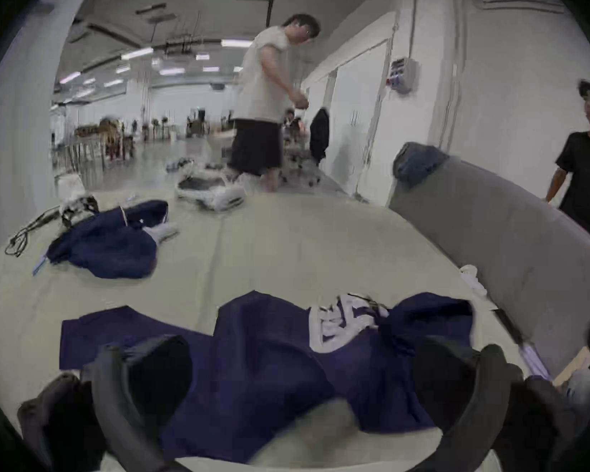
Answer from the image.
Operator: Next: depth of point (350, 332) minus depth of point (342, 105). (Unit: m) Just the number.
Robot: -2.83
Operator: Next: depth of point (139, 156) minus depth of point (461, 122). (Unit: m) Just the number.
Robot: 2.21
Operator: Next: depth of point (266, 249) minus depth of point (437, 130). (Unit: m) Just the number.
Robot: -0.88
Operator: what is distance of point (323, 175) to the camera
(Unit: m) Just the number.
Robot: 3.72
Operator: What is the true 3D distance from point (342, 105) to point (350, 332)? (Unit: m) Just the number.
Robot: 3.81
